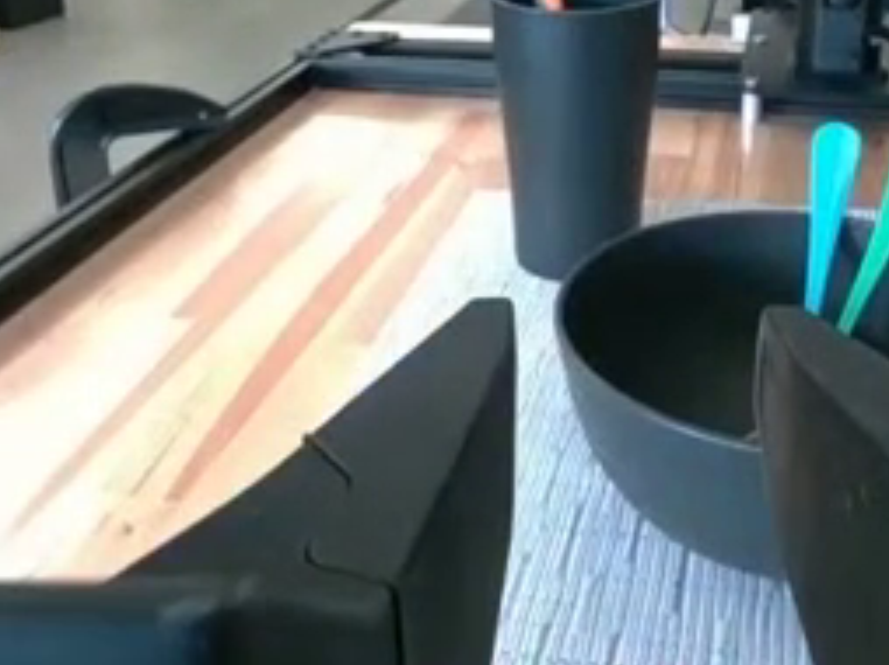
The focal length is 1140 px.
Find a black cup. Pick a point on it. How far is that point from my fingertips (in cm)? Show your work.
Where the fingertips would meet: at (660, 366), depth ≈ 11.0 cm
Black cup: at (572, 54), depth ≈ 48.6 cm
Forward = object depth − fingertip depth = 48.6 − 11.0 = 37.6 cm
Right of the fingertips ≈ -0.3 cm
Down from the fingertips ≈ -6.8 cm
Total distance = √(forward² + right² + down²) = √(37.6² + (-0.3)² + (-6.8)²) = 38.2 cm
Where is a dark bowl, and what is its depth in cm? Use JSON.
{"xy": [659, 309], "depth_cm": 40.5}
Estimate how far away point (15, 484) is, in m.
0.397
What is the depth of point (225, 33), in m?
3.660
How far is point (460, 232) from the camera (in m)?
0.592
